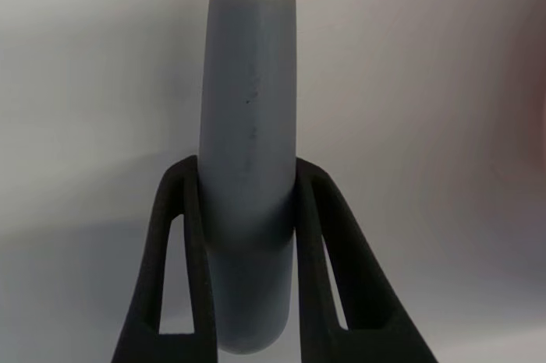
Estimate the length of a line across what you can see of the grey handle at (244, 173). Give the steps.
Actual span: about 2.2 cm
Endpoints: (200, 173), (295, 173)
Span in pixels = 295 - 200 = 95 px
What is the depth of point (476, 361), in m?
0.182
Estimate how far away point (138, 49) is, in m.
0.134
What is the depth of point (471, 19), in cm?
14.7
